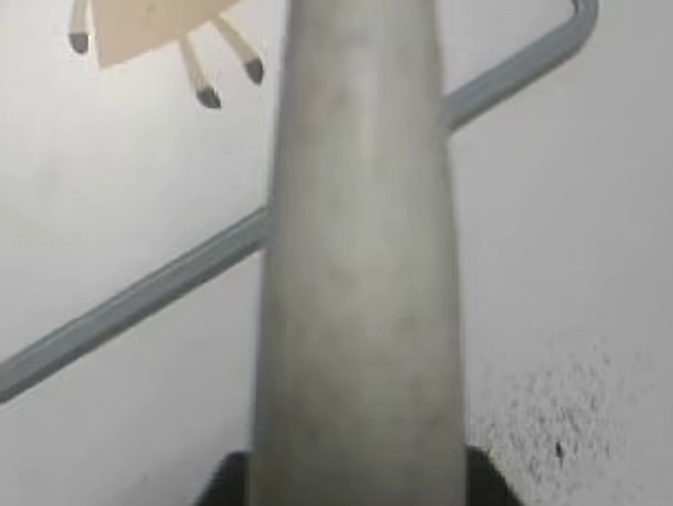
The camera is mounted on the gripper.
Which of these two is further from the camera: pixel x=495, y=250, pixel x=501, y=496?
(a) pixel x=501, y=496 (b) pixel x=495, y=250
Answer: (b)
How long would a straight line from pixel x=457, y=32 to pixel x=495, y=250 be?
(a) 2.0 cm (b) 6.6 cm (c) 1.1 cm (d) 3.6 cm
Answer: (b)
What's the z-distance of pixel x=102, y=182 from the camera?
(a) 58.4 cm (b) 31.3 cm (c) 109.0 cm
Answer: (b)
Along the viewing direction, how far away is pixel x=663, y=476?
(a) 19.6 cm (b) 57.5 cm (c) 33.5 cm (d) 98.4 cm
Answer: (c)
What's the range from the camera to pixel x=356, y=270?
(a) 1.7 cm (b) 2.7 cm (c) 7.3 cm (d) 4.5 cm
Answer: (c)
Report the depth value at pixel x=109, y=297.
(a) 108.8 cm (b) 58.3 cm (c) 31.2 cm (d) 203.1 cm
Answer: (c)
